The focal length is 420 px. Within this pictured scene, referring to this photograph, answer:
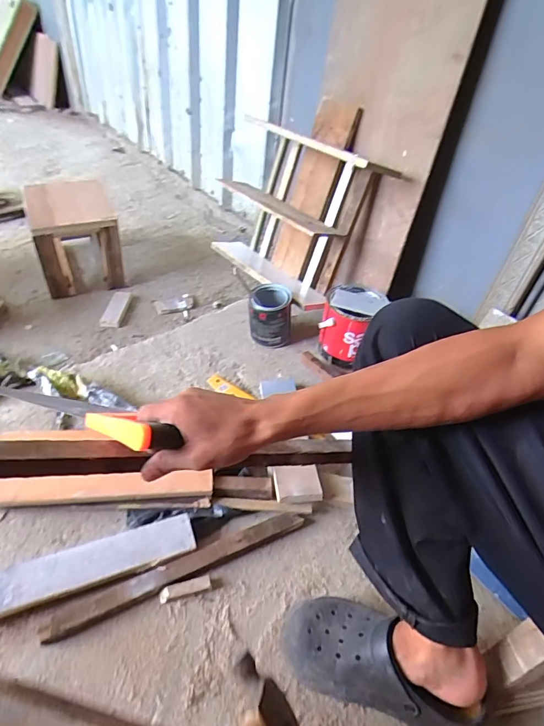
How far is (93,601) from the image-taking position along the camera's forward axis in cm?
62.7

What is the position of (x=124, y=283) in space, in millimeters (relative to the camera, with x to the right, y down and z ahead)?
(-460, -247, 1314)

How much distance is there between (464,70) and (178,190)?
1.323m

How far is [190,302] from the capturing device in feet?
4.214

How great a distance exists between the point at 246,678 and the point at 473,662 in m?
0.273

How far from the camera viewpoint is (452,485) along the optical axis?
43.0 centimetres

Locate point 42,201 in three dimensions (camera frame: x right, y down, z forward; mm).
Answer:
(-617, -435, 1137)

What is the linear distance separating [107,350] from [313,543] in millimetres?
691

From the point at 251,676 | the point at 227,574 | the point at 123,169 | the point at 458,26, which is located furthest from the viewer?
the point at 123,169

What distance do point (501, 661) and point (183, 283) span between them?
1.188 m

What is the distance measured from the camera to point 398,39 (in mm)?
941

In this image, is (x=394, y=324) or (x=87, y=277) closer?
(x=394, y=324)

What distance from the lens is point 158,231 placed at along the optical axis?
5.275 feet

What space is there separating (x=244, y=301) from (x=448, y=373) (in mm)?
937

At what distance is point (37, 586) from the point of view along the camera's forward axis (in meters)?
0.615

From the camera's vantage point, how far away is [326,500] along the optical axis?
30.29 inches

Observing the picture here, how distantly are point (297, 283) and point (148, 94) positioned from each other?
1105 mm

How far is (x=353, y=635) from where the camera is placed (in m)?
0.575

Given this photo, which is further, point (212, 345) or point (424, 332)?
point (212, 345)

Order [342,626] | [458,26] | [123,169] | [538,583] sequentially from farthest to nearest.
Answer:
[123,169] > [458,26] > [342,626] > [538,583]

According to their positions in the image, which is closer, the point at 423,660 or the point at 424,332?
the point at 424,332

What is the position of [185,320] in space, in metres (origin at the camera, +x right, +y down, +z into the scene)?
(-0.249, -0.121, 1.216)

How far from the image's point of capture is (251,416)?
15.07 inches
